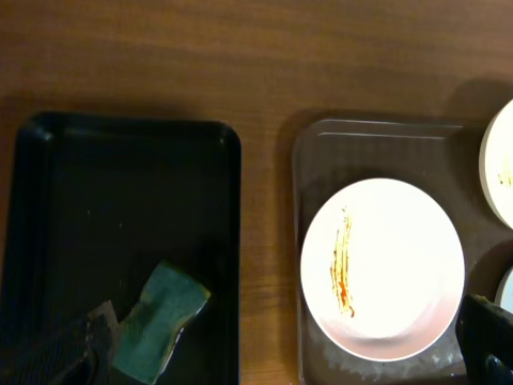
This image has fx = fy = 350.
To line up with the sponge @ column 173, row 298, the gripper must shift left.
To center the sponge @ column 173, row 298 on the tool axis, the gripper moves 10 cm left and 15 cm down.
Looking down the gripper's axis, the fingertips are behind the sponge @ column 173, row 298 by 16 cm.
